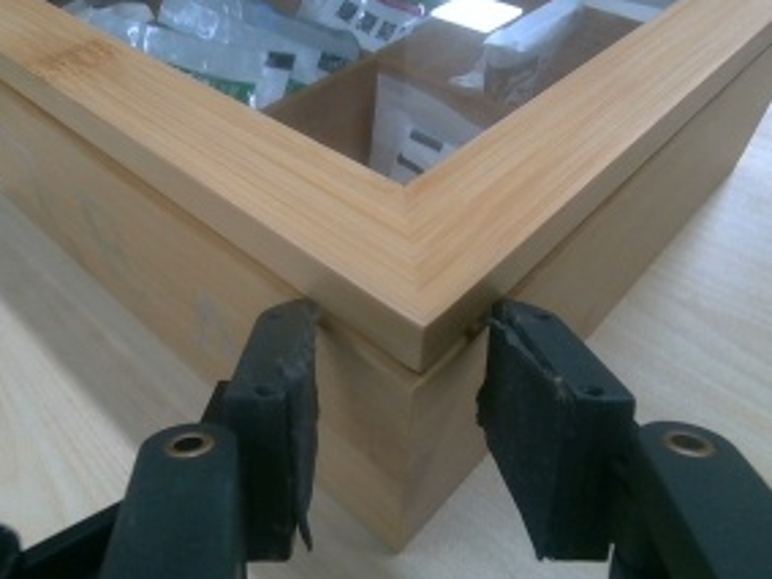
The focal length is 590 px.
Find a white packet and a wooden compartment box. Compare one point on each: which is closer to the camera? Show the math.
White packet: pixel (422, 129), depth ≈ 16.4 cm
Wooden compartment box: pixel (221, 210), depth ≈ 9.5 cm
Comparison: 9.5 < 16.4
Closer: wooden compartment box
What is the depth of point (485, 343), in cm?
9.5
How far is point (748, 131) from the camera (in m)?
0.226
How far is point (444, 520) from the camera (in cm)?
15.6
